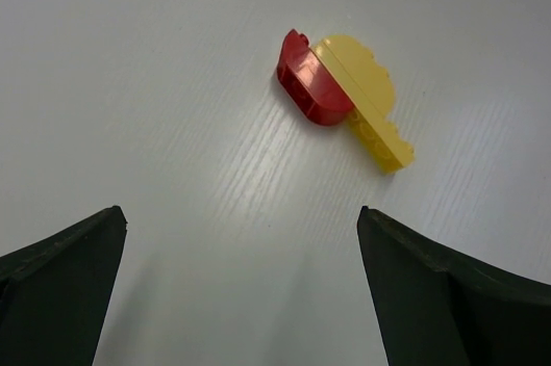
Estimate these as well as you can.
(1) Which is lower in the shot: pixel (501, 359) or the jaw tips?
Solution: In the shot, pixel (501, 359) appears lower than the jaw tips.
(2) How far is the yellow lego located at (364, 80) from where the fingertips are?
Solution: Something like 14.3 cm.
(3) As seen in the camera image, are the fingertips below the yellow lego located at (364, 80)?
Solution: Yes.
